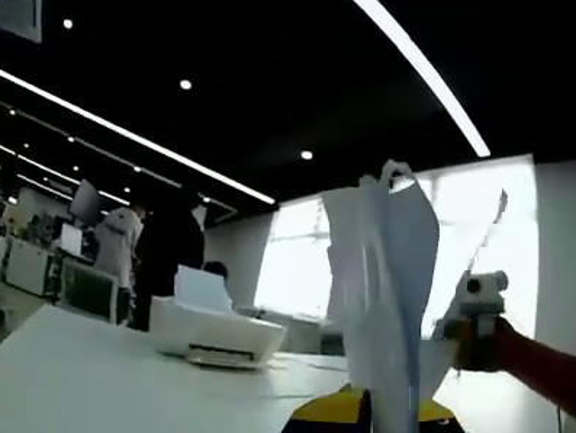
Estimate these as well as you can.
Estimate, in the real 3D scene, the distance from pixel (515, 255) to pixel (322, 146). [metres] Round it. 2.58 m
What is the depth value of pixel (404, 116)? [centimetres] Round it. 292 cm
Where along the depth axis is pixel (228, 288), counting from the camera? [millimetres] 5634 mm
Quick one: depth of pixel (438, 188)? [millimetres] 3047 mm
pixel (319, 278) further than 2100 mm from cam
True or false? true
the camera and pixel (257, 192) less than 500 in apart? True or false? true
